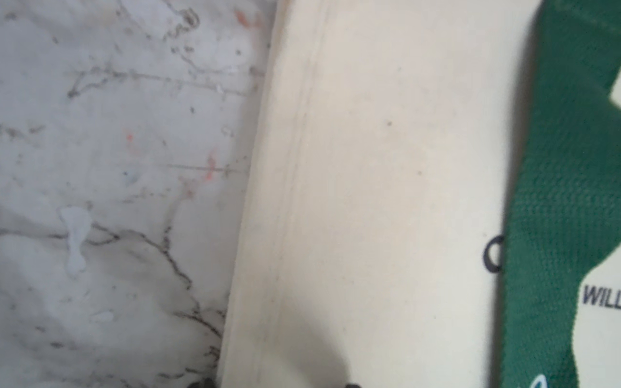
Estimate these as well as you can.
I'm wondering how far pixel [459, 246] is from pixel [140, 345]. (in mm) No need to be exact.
That's roughly 99 mm.
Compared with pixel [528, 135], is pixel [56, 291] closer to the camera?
Yes.
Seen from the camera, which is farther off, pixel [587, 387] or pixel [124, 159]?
That's pixel [587, 387].
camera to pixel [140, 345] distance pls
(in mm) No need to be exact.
About 82 mm.
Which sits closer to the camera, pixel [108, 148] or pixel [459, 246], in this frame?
Pixel [108, 148] is in front.
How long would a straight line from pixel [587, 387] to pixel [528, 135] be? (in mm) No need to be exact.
They're about 109 mm apart.
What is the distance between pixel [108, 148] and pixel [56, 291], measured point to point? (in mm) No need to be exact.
Roughly 36 mm.
